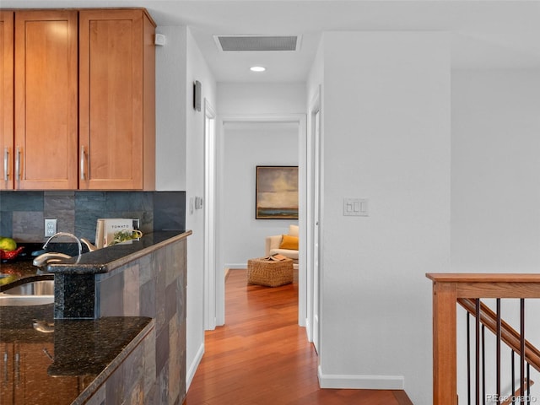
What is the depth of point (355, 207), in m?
3.01
